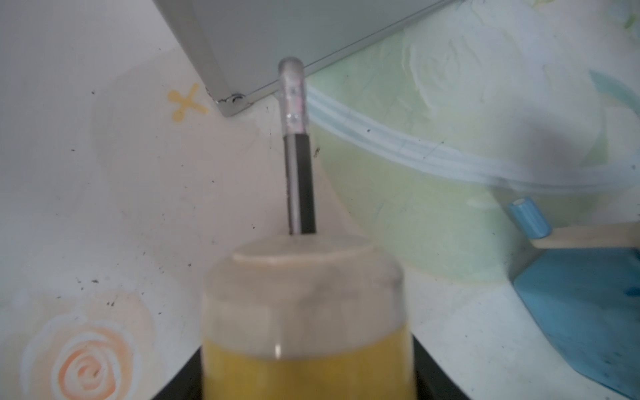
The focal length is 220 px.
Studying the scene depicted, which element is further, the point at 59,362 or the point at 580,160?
the point at 580,160

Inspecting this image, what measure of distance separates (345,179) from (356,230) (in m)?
0.028

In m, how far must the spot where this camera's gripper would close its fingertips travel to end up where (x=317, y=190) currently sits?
0.062

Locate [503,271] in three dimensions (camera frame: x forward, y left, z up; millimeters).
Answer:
(129, -110, -42)

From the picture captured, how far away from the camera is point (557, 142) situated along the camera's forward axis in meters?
0.146

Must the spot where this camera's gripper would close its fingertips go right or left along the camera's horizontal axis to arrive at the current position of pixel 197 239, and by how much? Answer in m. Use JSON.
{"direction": "left", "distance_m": 0.061}

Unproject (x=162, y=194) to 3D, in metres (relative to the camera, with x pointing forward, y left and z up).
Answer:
(0.121, 0.081, 0.000)

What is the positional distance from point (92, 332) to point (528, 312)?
229mm

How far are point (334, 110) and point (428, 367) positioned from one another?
4.72 inches

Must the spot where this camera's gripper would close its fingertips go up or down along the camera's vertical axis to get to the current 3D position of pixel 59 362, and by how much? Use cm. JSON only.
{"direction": "down", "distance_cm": 2.4}

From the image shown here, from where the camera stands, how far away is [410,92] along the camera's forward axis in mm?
142

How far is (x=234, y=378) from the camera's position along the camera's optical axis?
0.168ft

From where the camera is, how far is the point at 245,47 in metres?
0.093

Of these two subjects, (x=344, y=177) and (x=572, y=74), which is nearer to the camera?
(x=344, y=177)

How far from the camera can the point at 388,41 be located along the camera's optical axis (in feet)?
0.481

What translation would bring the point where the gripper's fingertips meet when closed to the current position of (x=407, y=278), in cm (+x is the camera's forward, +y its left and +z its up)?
(2.9, -5.2, 0.6)

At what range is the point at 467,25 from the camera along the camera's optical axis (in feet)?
0.506

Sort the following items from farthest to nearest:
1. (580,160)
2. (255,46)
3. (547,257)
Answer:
(580,160) > (547,257) > (255,46)

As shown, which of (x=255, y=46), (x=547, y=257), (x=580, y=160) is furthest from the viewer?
(x=580, y=160)

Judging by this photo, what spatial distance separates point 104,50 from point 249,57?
0.101m

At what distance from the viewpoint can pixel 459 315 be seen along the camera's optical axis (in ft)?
0.406

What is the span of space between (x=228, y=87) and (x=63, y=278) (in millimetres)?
121

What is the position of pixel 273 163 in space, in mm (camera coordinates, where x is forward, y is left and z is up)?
(128, 22, 16)

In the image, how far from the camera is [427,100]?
143mm

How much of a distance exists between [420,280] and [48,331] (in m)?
0.188

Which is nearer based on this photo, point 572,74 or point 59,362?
point 59,362

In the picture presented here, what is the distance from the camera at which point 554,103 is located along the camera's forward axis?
0.151 meters
